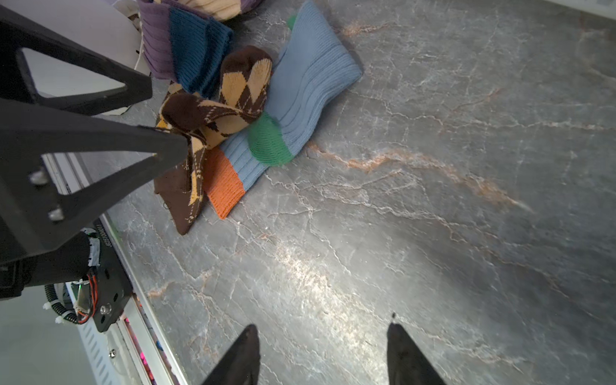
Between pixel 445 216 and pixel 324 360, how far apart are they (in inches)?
5.26

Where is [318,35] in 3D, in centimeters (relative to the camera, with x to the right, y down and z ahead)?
(0.9, -11.7, 20.3)

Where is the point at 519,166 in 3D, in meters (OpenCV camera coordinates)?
(0.130, -0.015, 0.147)

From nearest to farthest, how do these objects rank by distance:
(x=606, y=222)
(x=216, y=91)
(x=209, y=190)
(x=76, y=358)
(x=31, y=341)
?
(x=606, y=222)
(x=209, y=190)
(x=216, y=91)
(x=76, y=358)
(x=31, y=341)

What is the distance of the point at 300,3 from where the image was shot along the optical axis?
9.78 inches

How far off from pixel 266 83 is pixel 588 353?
0.275 m

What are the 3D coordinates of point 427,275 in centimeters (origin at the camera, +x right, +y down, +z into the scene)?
(8.0, 5.2, 16.3)

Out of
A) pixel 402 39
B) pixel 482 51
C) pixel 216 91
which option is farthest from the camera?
pixel 216 91

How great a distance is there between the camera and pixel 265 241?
0.230m

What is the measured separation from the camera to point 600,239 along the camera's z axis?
0.125 m

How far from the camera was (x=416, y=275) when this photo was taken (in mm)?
166

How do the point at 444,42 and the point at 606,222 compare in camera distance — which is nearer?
the point at 606,222

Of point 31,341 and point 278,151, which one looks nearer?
point 278,151

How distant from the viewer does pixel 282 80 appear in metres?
0.223

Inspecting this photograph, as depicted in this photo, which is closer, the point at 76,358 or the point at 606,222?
the point at 606,222

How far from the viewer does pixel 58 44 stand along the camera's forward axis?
0.159 meters

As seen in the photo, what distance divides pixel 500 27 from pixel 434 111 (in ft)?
0.208

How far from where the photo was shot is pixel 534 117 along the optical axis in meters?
0.147

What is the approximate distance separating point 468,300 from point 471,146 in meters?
0.092

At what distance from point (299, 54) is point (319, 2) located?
0.068 m

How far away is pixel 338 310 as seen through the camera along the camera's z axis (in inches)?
7.42

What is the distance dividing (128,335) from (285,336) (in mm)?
228

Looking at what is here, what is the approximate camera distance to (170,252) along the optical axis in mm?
291
